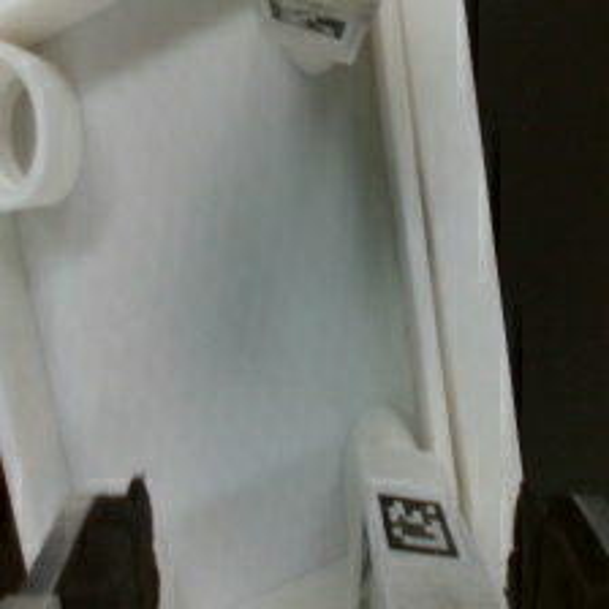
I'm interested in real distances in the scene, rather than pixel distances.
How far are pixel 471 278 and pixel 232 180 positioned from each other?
95 mm

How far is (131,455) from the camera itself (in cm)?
18.8

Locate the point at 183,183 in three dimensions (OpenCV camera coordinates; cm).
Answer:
(-5.1, -2.7, 17.6)

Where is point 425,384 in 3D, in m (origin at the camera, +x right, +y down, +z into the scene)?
(0.043, 0.018, 0.159)

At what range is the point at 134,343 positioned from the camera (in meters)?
0.183

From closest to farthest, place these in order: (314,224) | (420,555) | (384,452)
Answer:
1. (420,555)
2. (384,452)
3. (314,224)

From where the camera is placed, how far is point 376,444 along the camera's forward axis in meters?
0.163

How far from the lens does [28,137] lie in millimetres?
173

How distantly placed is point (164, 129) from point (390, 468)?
11.5 cm

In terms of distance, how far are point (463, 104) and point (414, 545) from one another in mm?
85

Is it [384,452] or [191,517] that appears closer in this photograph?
[384,452]

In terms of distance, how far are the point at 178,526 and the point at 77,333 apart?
0.208 feet

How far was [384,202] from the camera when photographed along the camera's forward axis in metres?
0.176

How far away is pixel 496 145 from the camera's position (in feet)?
0.573

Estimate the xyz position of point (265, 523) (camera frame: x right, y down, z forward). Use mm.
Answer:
(-19, 56, 191)

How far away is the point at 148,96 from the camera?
173 millimetres

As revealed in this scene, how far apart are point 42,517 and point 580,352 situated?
22.5cm

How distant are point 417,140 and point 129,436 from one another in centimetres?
13.8

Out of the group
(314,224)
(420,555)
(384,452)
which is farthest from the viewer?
(314,224)

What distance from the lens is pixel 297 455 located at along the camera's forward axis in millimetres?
188

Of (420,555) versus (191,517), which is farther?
(191,517)

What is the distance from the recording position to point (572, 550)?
0.071m
